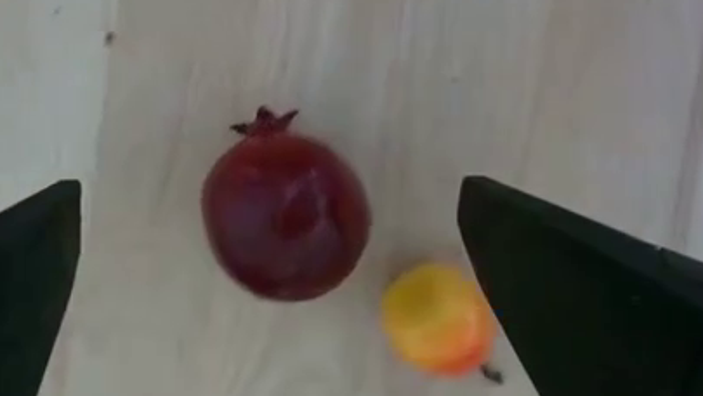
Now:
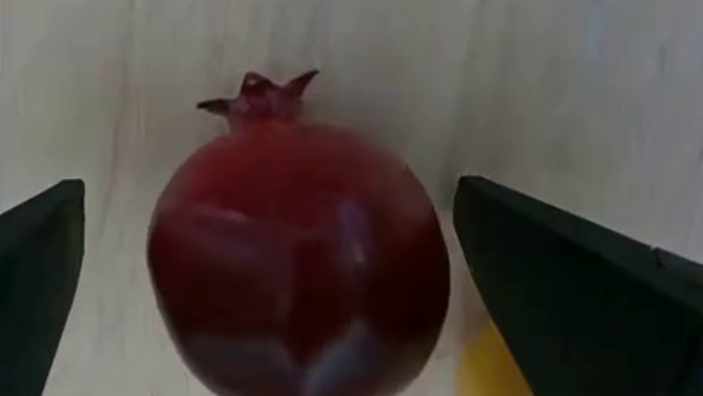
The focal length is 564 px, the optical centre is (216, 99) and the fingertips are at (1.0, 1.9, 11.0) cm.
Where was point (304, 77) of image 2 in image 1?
[291, 113]
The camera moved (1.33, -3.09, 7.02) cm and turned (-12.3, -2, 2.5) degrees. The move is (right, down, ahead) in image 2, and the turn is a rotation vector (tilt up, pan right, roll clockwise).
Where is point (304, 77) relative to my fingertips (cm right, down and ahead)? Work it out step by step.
In image 1: (291, 113)
Lens distortion: small
Corrected for the turn = (291, 113) rotated by (12.3, 2, -2.5) degrees = (311, -13)
Parallax in y = -13 − 77 = -90 px
Pixels from centre = -13 − 99 = -112 px
Depth = (focal length × move down − pixels from centre × move ahead) / parallax = (564 × (-3.09) − (-112) × 7.02) / (-90) = (-1742.76 − (-786.24)) / (-90) = -956.52 / (-90) = 10.6 cm
Right of the camera = (x − centre x) × depth / focal length = (304 − 216) × 10.6 / 564 = 1.7 cm
Down from the camera = (y − centre y) × depth / focal length = (77 − 99) × 10.6 / 564 = -0.4 cm
Offset = (right, down, depth) − fingertips = (1.7, -0.4, 10.6) − (1.0, 1.9, 11.0) = (0.7, -2.3, -0.4) cm
Between the fingers? no
